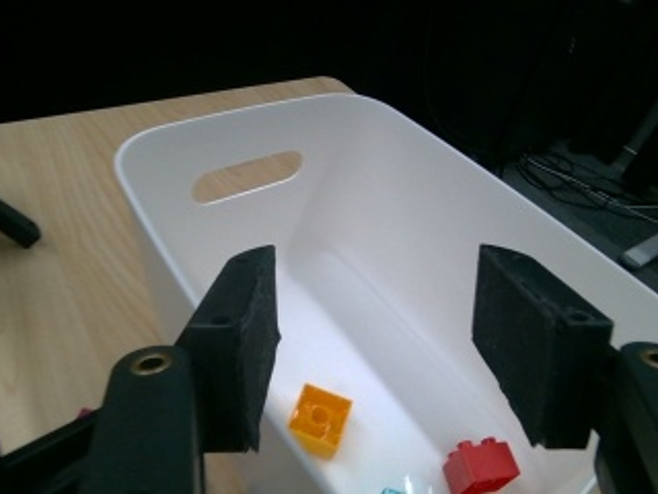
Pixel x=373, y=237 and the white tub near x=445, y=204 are 8 centimeters apart.
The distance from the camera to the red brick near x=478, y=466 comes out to 25 centimeters.
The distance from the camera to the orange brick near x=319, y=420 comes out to 27 centimeters.
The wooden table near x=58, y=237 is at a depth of 37 centimeters.
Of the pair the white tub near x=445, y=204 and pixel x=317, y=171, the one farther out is pixel x=317, y=171.
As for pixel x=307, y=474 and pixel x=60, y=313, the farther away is pixel x=60, y=313.
